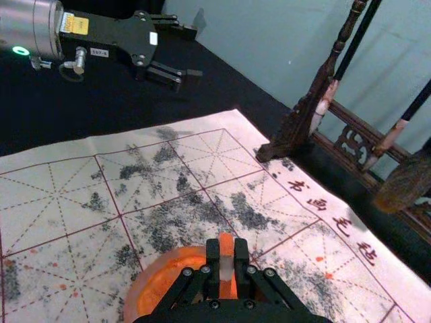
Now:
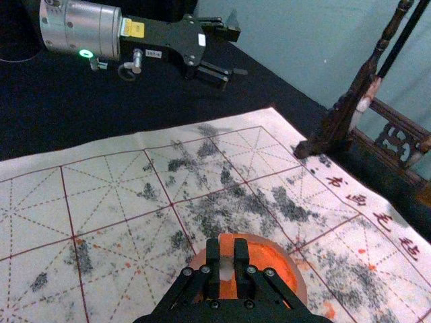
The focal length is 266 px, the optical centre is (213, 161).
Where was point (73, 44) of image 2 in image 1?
[4, 40]
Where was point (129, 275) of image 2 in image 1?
[63, 299]
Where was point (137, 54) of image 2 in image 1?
[80, 52]
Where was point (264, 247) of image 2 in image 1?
hidden
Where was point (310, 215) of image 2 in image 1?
[269, 222]
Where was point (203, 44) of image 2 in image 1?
[155, 43]
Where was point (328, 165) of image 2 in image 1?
[290, 169]
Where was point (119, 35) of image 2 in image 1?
[58, 31]
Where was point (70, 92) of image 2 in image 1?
[16, 93]
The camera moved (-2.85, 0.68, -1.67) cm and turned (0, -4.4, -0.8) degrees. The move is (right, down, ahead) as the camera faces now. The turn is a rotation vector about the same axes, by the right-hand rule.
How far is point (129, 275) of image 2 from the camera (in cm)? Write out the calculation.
Match in image 1: (63, 299)
Lens distortion: small
With the camera's turn undone = (63, 299) rotated by (0, 4.4, 0.8) degrees = (87, 292)
Disparity in x = 87 - 129 = -42 px
Pixels from centre = 87 - 213 = -126 px
Depth = (focal length * move right - pixels from centre * move ahead) / disparity = (266 * (-2.85) - (-126) * (-1.67)) / (-42) = (-758.1 - 210.42) / (-42) = -968.52 / (-42) = 23.1 cm
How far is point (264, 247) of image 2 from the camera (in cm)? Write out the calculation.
Match in image 1: hidden, so can't triangulate
Estimated depth ~ 25.0 cm
